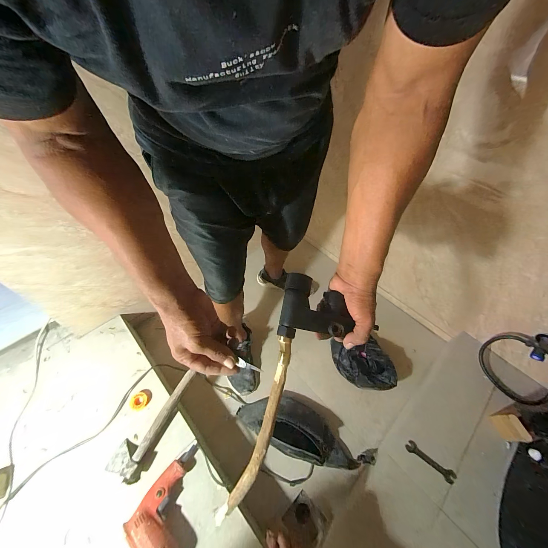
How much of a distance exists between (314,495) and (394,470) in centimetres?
26.9

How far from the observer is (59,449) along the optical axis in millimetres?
701

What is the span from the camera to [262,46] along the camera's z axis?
18.7cm

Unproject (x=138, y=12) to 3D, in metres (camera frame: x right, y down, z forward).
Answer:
(-0.089, -0.172, 0.157)

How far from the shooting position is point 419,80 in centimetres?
24.0

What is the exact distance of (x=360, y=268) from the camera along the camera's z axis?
37.4 centimetres

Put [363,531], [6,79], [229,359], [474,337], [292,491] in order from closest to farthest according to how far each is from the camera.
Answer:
1. [6,79]
2. [229,359]
3. [363,531]
4. [292,491]
5. [474,337]

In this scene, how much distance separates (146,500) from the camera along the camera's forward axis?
24.02 inches

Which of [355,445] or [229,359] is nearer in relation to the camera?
[229,359]

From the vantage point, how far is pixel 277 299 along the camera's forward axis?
1139 mm

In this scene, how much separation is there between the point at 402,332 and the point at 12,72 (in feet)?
4.272

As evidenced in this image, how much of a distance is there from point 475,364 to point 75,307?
4.935 ft

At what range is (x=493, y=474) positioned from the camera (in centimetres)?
71.7

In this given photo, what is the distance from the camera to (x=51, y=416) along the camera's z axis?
2.440ft

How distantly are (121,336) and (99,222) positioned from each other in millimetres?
775

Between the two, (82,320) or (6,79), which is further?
(82,320)

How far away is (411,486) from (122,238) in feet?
3.360

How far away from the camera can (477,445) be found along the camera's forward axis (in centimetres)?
76.2

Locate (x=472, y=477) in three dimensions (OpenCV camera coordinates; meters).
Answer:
(0.596, 0.609, 0.715)

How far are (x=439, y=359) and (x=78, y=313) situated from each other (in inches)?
55.84

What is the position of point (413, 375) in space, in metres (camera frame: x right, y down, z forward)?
(0.575, 0.420, 0.986)

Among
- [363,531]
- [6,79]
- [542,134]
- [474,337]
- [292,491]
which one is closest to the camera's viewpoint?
[6,79]

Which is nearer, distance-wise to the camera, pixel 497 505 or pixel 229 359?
pixel 229 359
